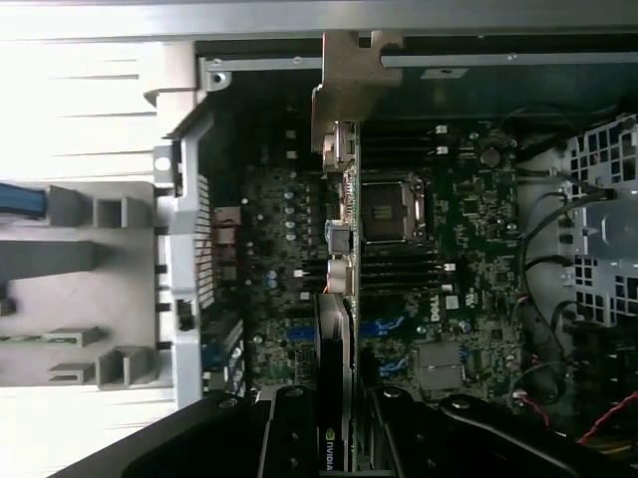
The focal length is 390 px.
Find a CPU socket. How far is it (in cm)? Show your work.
Location: (393, 203)
Edge pixels: (391, 179), (395, 242)
Apparent size = √((395 - 391)² + (242 - 179)²) = 63 px
True size ≈ 6.4 cm
Distance from the camera = focal length · true size / apparent size = 390 · 6.4 / 63 = 39.6 cm
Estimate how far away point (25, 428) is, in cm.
40.2
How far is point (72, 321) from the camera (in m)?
0.397
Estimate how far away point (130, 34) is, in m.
0.404
